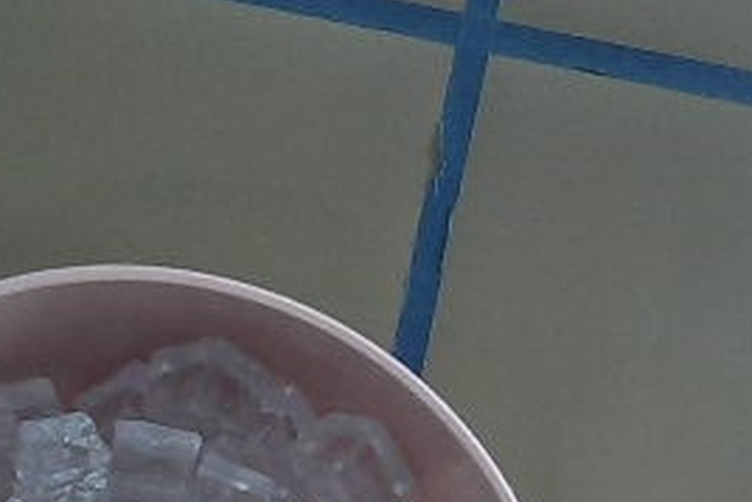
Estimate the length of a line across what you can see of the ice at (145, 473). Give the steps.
True size: about 2.0 cm
Opposite edges: (111, 466), (188, 483)
Size in pixels = sqrt((188 - 111)^2 + (483 - 466)^2) = 79 px
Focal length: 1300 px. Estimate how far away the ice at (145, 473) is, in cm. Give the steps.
Distance = focal length * true size / size in pixels = 1300 * 2.0 / 79 = 32.9 cm
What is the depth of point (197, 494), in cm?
33.9
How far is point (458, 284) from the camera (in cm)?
38.7
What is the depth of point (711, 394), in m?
0.387
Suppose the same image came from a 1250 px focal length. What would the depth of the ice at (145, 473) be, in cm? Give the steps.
Distance = focal length * true size / size in pixels = 1250 * 2.0 / 79 = 31.6 cm
